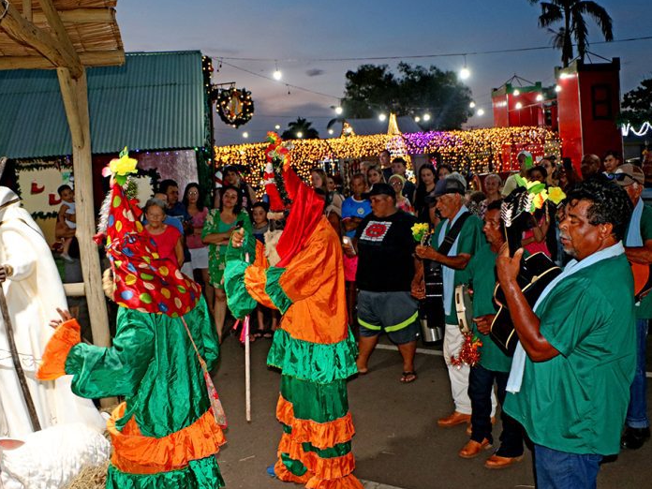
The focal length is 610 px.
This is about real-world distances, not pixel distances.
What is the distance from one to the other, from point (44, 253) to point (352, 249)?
11.3 ft

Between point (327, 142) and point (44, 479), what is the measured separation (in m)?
22.6

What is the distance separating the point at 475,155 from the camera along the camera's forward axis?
2713cm

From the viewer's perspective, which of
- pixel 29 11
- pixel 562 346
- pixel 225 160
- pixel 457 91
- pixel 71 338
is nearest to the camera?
pixel 562 346

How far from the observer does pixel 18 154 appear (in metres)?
13.9

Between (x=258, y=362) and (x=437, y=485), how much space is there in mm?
3524

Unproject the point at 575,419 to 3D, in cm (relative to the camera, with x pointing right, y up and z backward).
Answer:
(109, -76, -261)

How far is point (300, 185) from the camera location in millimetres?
4355

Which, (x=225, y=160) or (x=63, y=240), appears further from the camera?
(x=225, y=160)

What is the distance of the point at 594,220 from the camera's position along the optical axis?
2.66m

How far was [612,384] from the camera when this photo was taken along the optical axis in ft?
8.67

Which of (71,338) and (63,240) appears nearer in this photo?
(71,338)

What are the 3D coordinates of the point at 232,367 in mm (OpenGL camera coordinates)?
(-1124, -1492, -7424)

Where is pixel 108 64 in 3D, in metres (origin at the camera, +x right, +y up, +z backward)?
(-1.82, 1.51, -5.22)

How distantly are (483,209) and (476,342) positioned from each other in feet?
4.59

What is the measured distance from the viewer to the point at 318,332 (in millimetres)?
4287

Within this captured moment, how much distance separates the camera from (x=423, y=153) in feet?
88.3

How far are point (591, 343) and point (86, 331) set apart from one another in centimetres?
824

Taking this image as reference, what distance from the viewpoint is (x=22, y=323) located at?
4657 mm

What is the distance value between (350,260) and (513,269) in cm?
521

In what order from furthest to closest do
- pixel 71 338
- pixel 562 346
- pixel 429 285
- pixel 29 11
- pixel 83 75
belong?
pixel 429 285 → pixel 83 75 → pixel 29 11 → pixel 71 338 → pixel 562 346

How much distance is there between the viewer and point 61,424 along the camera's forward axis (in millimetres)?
4545

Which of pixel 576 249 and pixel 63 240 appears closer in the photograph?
pixel 576 249
